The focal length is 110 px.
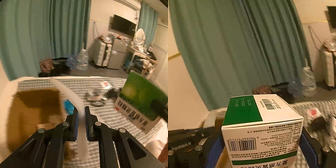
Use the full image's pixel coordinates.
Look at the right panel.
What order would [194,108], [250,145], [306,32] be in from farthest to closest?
[306,32]
[194,108]
[250,145]

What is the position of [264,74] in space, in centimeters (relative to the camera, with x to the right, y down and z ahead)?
(24.9, -18.8, 211.6)

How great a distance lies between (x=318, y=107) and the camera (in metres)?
0.45

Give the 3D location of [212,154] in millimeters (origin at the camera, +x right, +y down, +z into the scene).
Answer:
(-32, 53, 66)

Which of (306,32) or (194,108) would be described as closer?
(194,108)

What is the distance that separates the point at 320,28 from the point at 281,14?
72.9 centimetres

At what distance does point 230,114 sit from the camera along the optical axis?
0.10 meters

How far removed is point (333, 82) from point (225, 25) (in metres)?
1.78

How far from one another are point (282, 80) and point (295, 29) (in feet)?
3.54

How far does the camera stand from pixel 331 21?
1.21m

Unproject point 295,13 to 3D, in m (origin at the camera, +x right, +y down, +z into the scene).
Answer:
(0.705, -1.274, 1.465)

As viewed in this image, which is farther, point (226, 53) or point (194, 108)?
point (226, 53)

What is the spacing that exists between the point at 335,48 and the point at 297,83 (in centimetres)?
85.0

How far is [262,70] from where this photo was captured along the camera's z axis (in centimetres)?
208.1

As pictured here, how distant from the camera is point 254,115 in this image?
0.308 ft

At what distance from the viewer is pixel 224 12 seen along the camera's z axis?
1267 mm

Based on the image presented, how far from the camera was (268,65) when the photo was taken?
6.923ft

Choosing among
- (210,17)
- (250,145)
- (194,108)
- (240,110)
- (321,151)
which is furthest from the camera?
(210,17)

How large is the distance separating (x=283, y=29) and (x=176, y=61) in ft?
5.85

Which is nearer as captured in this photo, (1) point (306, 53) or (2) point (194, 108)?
(2) point (194, 108)

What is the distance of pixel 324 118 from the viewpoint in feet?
1.26

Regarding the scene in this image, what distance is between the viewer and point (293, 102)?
148.7 centimetres

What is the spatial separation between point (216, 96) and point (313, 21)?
1878 millimetres
